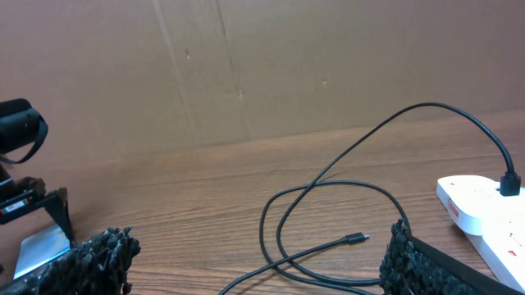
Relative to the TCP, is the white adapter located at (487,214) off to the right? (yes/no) yes
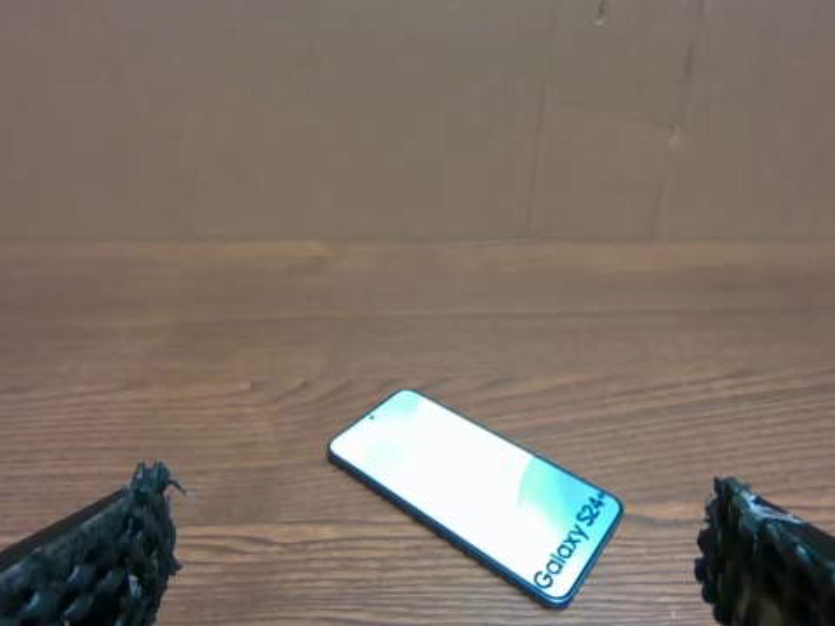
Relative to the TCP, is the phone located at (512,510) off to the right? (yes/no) yes
